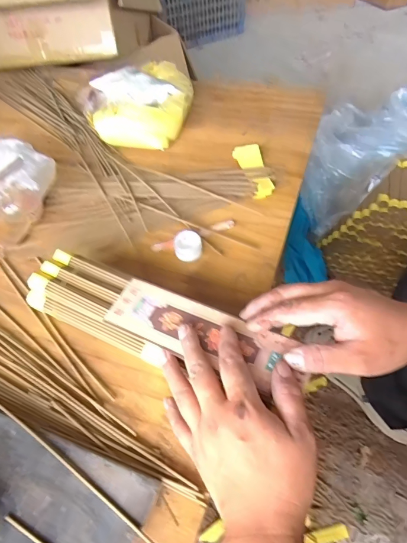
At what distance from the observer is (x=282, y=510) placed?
26.7cm

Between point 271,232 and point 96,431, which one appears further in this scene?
point 271,232

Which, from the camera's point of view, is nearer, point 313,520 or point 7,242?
point 7,242

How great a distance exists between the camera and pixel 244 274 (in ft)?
1.60

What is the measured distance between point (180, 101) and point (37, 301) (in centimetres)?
43.6

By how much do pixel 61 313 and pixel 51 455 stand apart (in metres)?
0.15

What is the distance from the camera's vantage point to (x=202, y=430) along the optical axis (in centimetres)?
31.3

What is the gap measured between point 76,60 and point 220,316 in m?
0.72

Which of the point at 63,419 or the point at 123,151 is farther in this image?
the point at 123,151

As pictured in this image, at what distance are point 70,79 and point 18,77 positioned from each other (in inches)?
4.73

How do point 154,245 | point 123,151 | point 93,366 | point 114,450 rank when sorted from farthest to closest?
point 123,151 → point 154,245 → point 93,366 → point 114,450

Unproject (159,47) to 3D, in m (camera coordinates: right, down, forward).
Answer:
(-0.124, -0.630, 1.054)

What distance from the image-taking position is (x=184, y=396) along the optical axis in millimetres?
336

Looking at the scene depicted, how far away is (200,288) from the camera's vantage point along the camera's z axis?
480mm

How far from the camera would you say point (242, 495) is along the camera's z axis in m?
0.28

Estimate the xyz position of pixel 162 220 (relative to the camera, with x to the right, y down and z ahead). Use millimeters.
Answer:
(-59, -74, 543)

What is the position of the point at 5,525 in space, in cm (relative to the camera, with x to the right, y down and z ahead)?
(-16.9, 21.7, 32.1)

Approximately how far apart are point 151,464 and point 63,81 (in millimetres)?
812

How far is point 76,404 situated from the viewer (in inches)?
15.60

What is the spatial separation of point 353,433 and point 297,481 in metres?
0.56

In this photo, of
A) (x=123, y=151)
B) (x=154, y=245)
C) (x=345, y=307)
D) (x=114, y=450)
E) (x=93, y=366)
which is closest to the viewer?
(x=345, y=307)

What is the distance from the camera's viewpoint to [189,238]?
503 millimetres

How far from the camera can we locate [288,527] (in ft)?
0.86
